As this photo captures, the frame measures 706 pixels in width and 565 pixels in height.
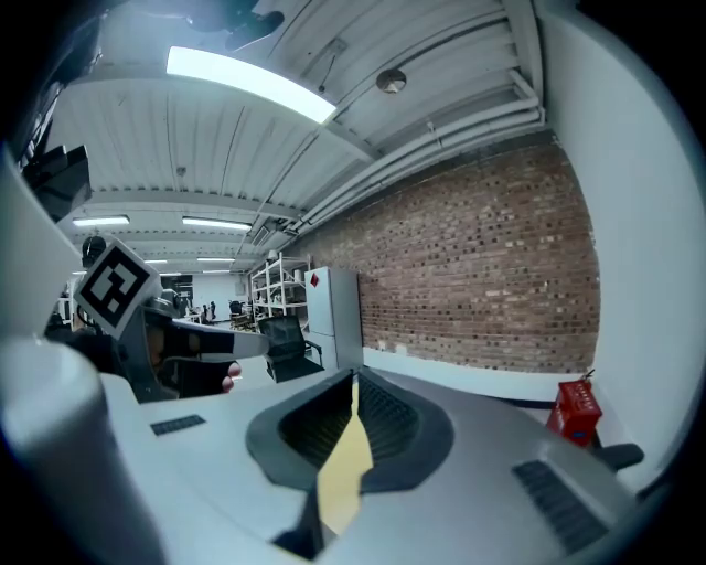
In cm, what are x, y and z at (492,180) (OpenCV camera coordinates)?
(126.3, -96.3, 110.3)

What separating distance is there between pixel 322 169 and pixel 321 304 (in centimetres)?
178.6

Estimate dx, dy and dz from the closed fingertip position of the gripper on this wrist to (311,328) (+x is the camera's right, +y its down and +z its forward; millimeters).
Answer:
(-564, 518, 2045)

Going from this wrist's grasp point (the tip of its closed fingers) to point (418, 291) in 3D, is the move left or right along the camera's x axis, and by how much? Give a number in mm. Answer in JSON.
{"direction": "right", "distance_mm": 702}

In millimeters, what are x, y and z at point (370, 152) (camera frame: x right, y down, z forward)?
(177, -1484, 1560)

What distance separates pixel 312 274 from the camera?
80.81 inches

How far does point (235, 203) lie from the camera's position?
2.14m

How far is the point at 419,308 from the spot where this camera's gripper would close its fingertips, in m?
1.78

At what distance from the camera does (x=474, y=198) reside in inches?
49.08

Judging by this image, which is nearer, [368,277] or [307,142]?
[307,142]

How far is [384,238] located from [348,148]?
43.31 inches

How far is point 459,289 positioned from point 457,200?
2.873 ft

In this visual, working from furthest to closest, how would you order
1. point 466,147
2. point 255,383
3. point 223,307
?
point 223,307 → point 255,383 → point 466,147

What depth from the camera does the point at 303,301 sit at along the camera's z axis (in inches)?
131.98

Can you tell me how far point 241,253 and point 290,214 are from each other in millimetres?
2513

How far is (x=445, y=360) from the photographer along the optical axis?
1.51 metres

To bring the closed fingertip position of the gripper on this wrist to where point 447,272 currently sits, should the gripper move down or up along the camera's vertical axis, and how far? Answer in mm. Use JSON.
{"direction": "up", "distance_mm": 188}

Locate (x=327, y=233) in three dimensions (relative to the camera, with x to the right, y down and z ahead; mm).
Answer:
(-477, -921, 2822)

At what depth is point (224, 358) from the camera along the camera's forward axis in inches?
5.22

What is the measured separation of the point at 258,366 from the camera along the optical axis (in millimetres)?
2301

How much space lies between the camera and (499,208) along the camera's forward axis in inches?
43.57

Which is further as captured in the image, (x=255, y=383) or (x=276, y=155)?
(x=255, y=383)

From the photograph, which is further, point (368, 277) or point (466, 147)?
point (368, 277)

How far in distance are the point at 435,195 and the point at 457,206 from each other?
272 millimetres

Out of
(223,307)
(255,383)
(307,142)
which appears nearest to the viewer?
(307,142)

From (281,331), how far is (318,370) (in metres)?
0.58

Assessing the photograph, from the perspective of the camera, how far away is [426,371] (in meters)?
1.66
